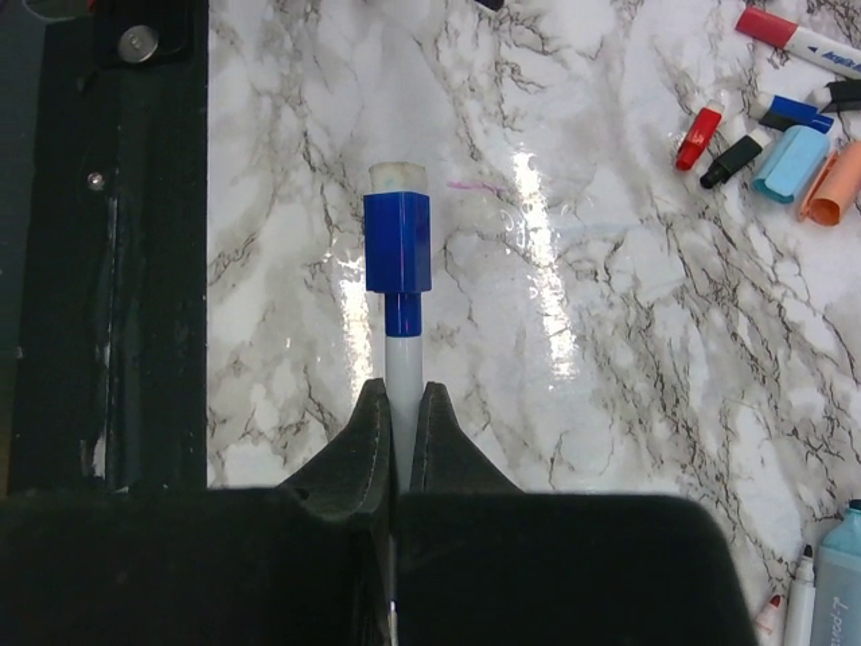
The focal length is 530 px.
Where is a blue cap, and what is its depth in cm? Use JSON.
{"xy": [799, 154], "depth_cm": 27.2}
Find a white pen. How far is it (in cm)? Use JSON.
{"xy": [802, 592], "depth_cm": 24.0}
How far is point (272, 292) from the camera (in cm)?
31.4
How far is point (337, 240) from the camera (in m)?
0.32
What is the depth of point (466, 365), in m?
0.29
